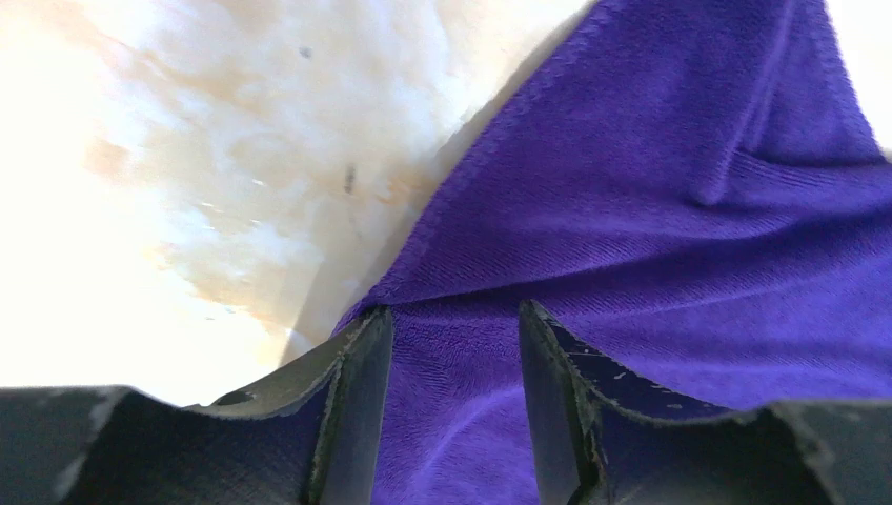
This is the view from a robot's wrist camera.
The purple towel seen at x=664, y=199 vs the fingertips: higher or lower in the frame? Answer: higher
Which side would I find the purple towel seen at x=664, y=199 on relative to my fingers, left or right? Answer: right
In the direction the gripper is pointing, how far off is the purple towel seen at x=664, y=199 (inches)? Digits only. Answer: 1.1
